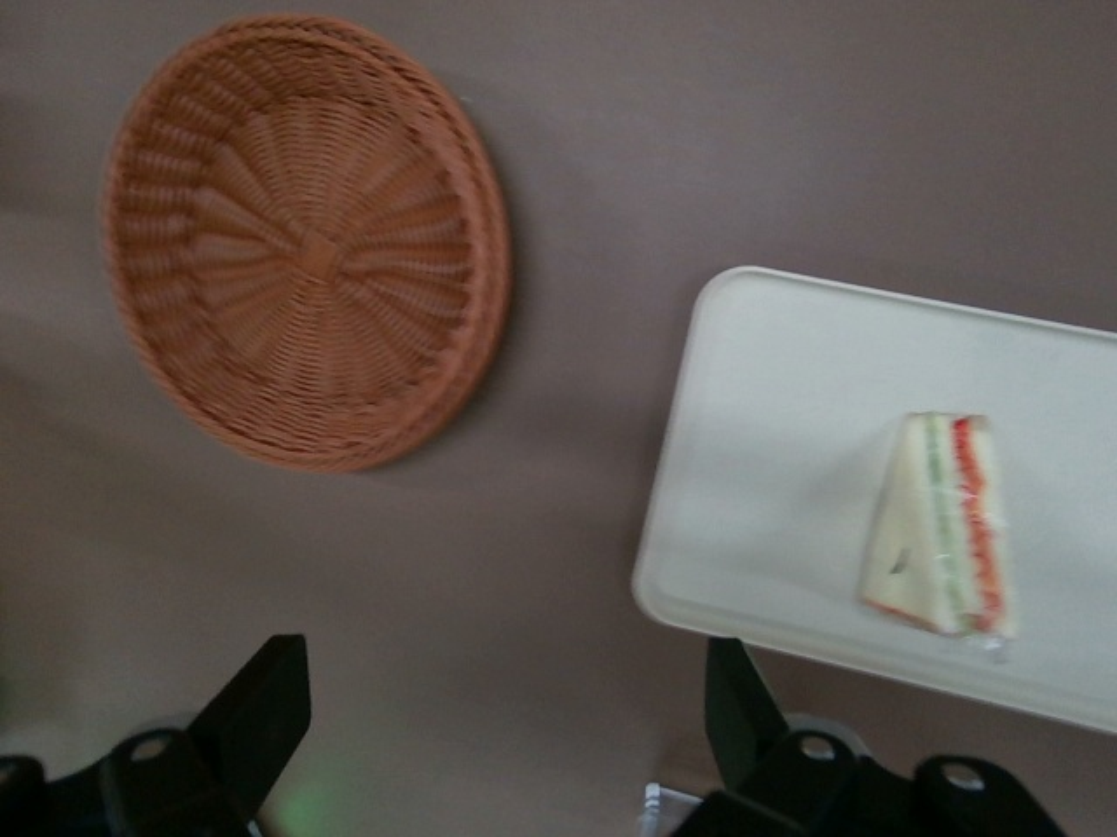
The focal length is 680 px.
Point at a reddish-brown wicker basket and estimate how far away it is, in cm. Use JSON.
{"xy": [308, 238], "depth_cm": 48.1}
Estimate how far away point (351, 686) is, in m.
0.580
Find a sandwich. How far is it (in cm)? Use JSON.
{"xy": [941, 525], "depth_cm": 39.0}
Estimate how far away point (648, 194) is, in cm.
45.0
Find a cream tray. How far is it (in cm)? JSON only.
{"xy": [786, 436], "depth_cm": 46.9}
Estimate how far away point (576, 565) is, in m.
0.519
